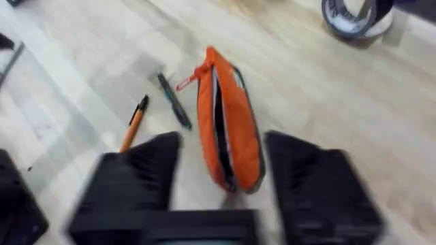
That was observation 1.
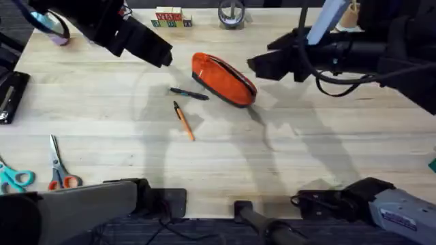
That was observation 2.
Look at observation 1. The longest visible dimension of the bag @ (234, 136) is 203 mm.
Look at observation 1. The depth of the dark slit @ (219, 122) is 322 mm.
